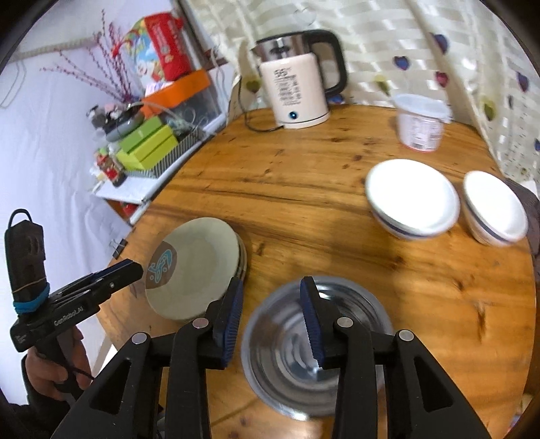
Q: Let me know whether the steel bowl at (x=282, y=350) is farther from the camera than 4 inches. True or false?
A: True
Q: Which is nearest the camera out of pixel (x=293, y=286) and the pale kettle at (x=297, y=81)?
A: Pixel (x=293, y=286)
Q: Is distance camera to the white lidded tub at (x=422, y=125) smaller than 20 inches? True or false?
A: True
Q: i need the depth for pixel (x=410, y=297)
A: 17.5 centimeters
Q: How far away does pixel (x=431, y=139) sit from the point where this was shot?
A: 26.6 centimeters
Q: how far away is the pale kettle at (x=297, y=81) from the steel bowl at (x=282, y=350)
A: 47.9 centimeters
